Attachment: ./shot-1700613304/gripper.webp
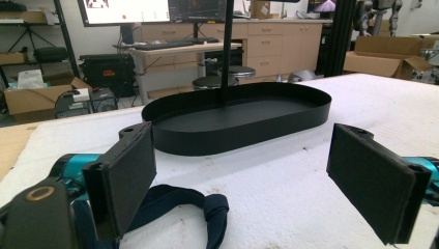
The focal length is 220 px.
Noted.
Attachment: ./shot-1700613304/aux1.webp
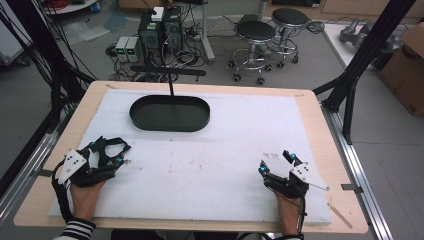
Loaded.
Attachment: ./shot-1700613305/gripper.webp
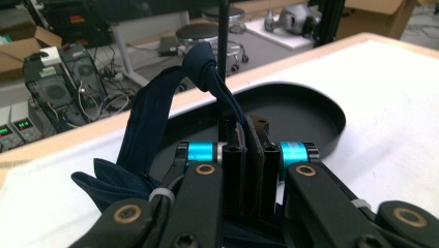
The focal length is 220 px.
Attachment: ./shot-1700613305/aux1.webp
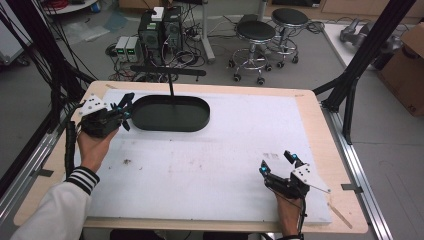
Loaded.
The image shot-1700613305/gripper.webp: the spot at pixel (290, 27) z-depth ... 2.34 meters
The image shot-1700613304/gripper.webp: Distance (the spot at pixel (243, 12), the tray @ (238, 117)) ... 3.12 meters
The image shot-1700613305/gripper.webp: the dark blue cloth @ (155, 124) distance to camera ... 0.13 meters
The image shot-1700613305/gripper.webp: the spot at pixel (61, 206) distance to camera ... 0.25 meters
